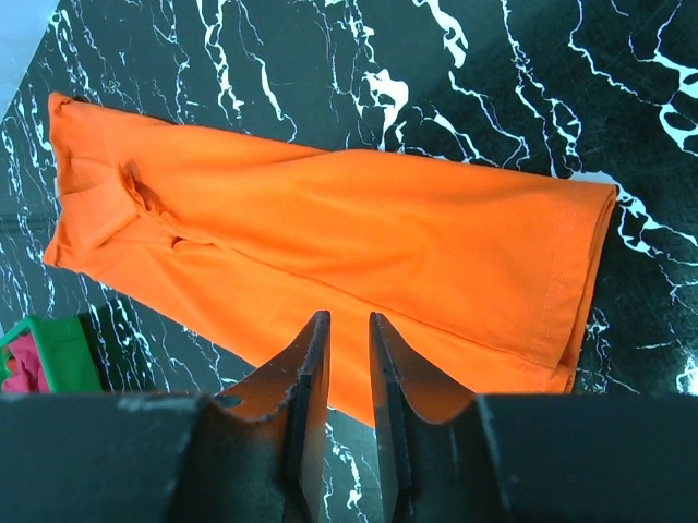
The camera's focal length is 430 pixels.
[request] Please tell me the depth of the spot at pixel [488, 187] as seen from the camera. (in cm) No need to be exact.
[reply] The camera sees the spot at pixel [488, 187] at a depth of 26 cm.
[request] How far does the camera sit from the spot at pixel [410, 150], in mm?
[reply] The spot at pixel [410, 150] appears at a camera distance of 288 mm.
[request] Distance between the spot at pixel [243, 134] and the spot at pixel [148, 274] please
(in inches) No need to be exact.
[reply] Taking depth into account, the spot at pixel [243, 134] and the spot at pixel [148, 274] are 8 in apart.
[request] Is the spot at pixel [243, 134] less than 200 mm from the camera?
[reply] No.
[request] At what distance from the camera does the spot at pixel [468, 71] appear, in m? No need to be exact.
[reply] The spot at pixel [468, 71] appears at a camera distance of 0.26 m.
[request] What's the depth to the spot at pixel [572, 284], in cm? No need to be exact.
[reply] The camera is separated from the spot at pixel [572, 284] by 24 cm.
